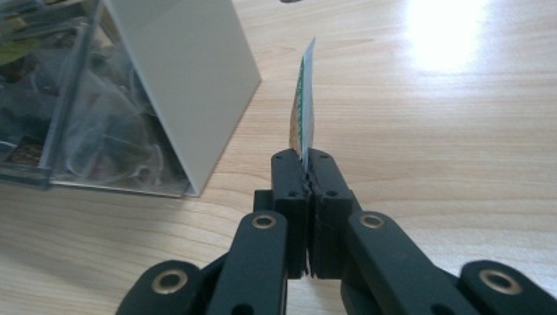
Operator: How far is the point at [298, 220] away from the thin sachet @ [304, 112]?
Robot: It comes to 1.7 inches.
Operator: I want to know how far the point at [157, 198] is from the point at [2, 124].
Robot: Best guess: 3.9 inches.
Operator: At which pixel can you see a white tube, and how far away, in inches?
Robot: There isn't a white tube in this view.
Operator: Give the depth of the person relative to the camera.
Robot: I don't see any person in this image.
